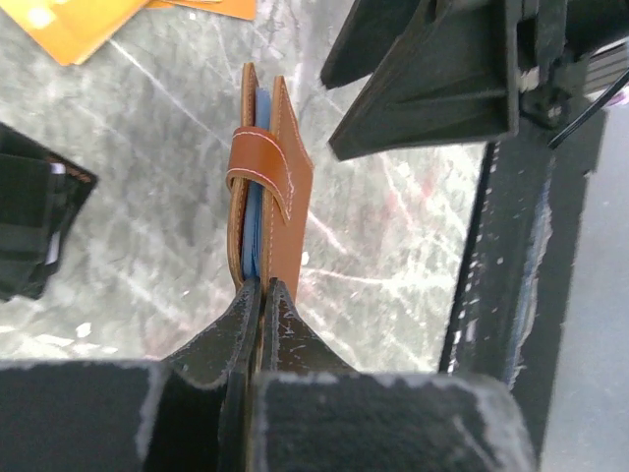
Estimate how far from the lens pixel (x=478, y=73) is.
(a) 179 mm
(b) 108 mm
(a)
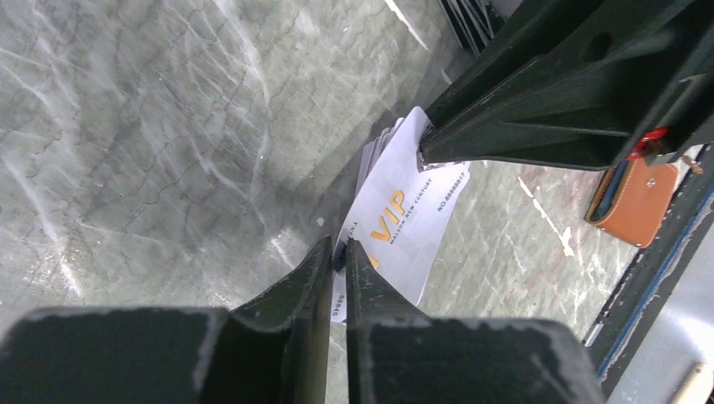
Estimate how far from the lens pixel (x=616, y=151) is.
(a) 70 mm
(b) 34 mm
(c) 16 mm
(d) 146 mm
(d)
